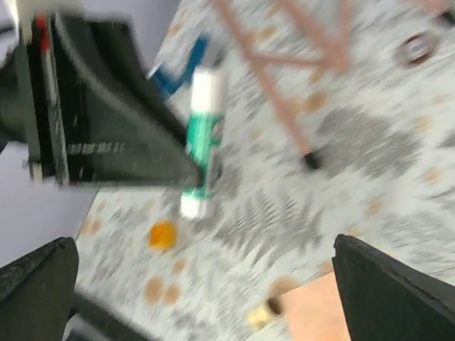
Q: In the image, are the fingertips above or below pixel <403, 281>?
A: above
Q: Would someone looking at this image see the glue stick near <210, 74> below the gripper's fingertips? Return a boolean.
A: false
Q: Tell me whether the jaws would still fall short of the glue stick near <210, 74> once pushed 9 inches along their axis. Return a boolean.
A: false
